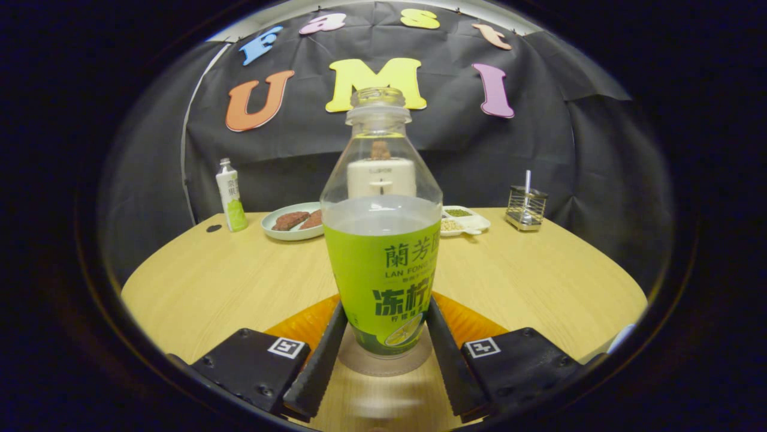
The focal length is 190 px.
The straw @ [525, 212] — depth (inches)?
Roughly 14.4 inches.
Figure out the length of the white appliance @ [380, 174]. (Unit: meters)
Roughly 0.029 meters.
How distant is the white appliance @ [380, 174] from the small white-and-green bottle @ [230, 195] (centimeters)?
Roughly 47.3 centimeters.
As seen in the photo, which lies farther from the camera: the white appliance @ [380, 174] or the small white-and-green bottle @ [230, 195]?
The small white-and-green bottle.
